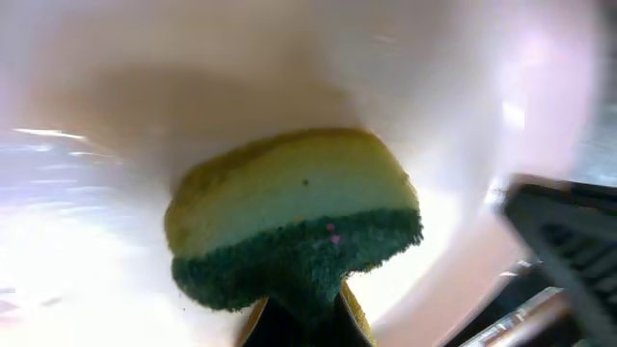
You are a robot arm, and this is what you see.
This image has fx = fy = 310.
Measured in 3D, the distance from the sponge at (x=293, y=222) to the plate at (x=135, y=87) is 40 mm.
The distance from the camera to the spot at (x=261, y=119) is 74 mm.
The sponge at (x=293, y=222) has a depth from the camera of 65 mm.
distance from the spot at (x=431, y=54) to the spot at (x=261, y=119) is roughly 50 mm
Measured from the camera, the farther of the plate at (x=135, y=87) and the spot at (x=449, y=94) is the spot at (x=449, y=94).
